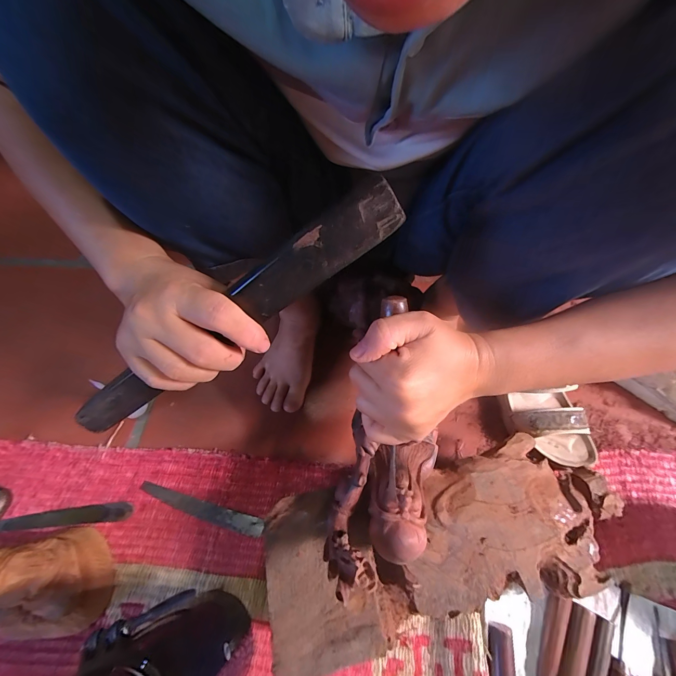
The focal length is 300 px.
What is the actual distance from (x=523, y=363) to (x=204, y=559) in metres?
0.41

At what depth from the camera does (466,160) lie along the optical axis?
0.21m

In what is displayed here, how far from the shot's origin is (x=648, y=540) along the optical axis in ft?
1.20

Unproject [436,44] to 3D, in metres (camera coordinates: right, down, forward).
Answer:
(0.048, -0.145, 0.146)

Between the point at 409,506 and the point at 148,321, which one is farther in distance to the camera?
the point at 409,506

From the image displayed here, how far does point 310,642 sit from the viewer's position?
0.817 ft

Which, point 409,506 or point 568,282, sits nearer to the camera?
point 568,282

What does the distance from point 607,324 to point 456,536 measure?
0.23 meters

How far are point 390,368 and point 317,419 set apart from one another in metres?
0.27

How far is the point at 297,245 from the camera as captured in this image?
17.0 cm

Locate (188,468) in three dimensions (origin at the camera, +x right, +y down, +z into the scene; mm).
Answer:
(-204, 178, 404)

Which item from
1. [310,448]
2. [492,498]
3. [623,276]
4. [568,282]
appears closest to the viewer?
[623,276]

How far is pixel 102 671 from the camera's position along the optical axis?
0.634 feet

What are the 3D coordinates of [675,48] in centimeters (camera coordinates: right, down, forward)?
(12.8, -11.0, 11.3)

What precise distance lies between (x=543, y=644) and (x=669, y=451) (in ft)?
1.01

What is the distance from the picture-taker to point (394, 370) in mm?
193

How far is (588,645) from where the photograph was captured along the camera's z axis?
30.3cm

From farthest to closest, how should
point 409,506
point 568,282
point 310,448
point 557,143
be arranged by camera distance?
point 310,448 → point 409,506 → point 568,282 → point 557,143

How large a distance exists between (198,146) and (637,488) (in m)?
0.61

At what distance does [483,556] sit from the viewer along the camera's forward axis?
28.6 centimetres

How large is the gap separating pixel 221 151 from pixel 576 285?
0.826ft

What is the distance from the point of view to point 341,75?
16.3 centimetres

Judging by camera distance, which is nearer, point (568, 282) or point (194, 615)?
point (568, 282)
